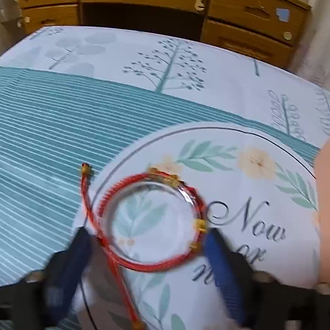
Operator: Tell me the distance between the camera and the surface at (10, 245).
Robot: That's 11.0 centimetres.
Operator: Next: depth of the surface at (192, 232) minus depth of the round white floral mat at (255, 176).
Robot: Something like -2.9 centimetres.
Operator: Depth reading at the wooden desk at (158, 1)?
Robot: Depth: 65.2 centimetres.
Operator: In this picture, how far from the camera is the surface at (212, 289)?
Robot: Maybe 11.2 centimetres.
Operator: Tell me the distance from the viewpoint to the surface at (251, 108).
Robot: Estimated at 20.5 centimetres.
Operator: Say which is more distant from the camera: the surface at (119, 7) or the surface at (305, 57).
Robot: My answer is the surface at (119, 7).
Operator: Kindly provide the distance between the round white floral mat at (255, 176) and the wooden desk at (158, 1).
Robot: Looks like 76.8 centimetres.
